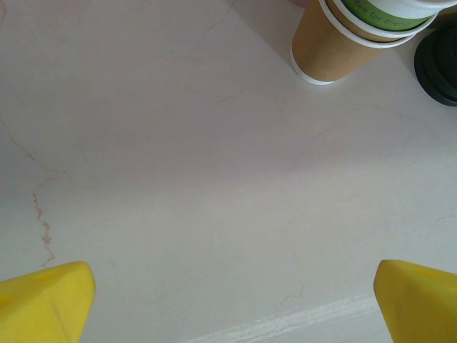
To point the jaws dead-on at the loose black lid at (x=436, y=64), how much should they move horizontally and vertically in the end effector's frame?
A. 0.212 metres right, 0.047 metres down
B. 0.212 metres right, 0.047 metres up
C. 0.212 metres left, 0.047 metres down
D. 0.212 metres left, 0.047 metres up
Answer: B.
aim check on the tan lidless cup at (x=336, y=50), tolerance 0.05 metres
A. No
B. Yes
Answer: A.
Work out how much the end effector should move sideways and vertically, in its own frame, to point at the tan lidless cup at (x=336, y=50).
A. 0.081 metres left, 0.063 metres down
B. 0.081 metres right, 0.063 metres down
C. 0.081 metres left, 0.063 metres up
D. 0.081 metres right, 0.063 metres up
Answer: D.
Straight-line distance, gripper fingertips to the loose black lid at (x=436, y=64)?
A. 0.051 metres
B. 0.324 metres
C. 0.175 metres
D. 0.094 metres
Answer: B.
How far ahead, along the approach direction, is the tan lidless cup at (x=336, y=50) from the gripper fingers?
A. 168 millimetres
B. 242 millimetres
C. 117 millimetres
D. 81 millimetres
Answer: A.
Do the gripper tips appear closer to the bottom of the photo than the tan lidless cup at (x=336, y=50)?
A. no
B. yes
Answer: B.
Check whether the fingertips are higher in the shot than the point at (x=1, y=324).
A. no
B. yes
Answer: B.
